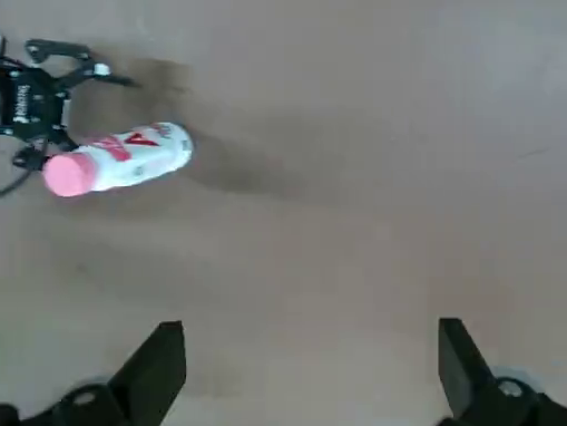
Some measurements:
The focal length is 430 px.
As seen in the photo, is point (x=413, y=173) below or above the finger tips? above
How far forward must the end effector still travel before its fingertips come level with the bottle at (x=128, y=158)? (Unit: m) approx. 0.280 metres
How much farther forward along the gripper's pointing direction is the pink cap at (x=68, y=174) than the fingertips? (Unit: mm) approx. 225 millimetres
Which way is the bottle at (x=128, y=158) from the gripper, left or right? left
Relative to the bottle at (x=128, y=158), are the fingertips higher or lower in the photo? lower
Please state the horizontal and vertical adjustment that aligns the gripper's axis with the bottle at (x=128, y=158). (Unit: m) 0.203 metres to the left and 0.035 metres up
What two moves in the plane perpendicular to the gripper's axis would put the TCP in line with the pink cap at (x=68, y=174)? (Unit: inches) 9.1 inches to the left and 1.0 inches up
